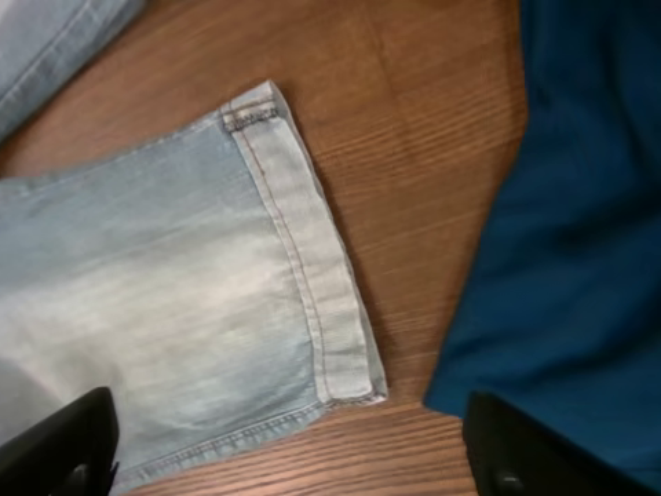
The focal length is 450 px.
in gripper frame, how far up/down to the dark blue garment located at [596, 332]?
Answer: 5.6 centimetres down
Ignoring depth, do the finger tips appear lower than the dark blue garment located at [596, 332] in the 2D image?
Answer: Yes
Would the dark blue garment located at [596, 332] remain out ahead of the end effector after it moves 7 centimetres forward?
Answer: Yes
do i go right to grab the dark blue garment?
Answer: Yes
